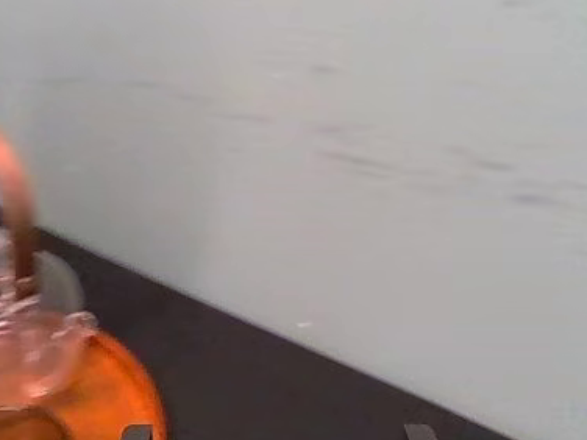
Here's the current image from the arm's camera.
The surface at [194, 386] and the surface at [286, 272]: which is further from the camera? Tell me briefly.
the surface at [286, 272]
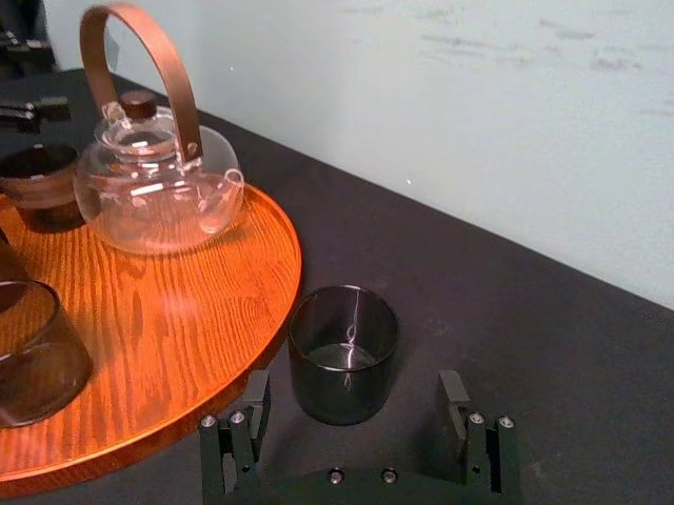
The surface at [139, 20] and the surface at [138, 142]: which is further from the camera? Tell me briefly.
the surface at [138, 142]
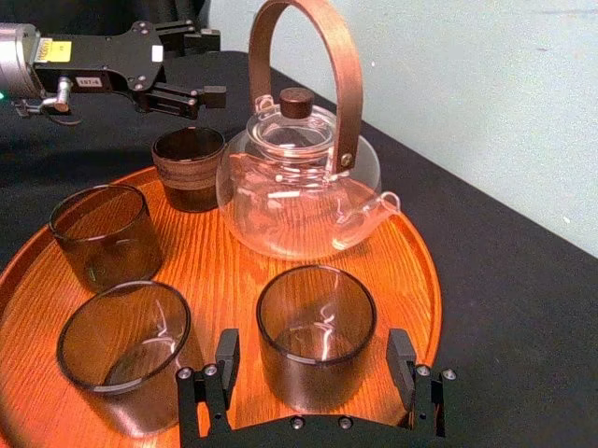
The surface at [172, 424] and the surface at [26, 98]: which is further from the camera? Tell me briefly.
the surface at [26, 98]
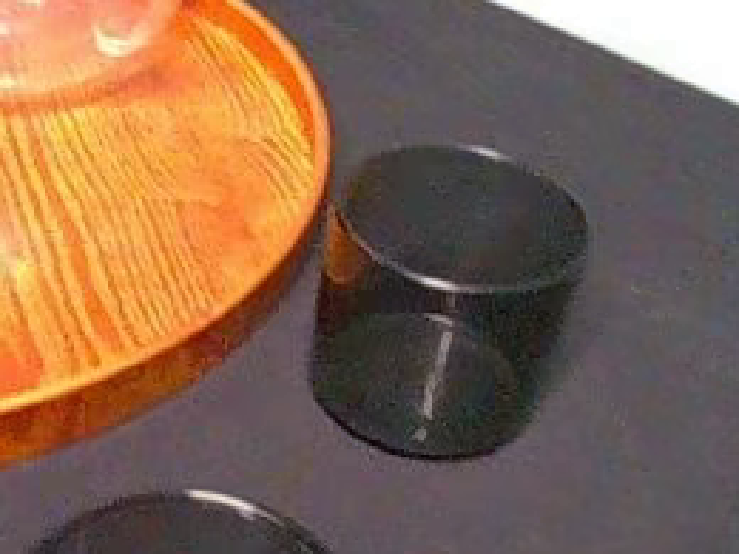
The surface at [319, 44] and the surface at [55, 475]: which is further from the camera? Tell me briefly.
the surface at [319, 44]
